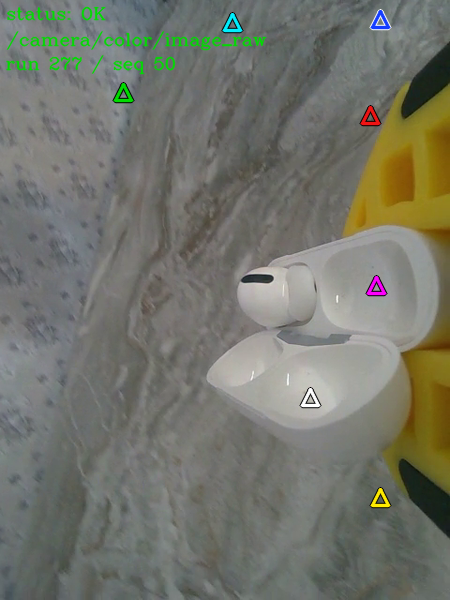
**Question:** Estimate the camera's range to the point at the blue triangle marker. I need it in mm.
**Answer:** The camera depth at the point at the blue triangle marker is 374 mm.

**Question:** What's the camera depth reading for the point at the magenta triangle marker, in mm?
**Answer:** Relative to the camera, the point at the magenta triangle marker sits at a depth of 63 mm.

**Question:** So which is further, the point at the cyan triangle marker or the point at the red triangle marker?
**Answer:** Comparing the point at the red triangle marker and the point at the cyan triangle marker, the more distant object is the point at the cyan triangle marker.

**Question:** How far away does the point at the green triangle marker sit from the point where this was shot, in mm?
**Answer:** The range from the camera to the point at the green triangle marker is 657 mm.

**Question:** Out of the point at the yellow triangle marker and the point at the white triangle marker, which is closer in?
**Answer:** Of the two, the point at the yellow triangle marker and the point at the white triangle marker, the one nearest the camera is the point at the white triangle marker.

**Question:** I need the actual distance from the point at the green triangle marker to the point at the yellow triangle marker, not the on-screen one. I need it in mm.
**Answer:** The point at the green triangle marker and the point at the yellow triangle marker sit about 717 mm from each other.

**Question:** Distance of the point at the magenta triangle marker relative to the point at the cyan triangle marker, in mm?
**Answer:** The point at the magenta triangle marker lies at a distance from the point at the cyan triangle marker of about 639 mm.

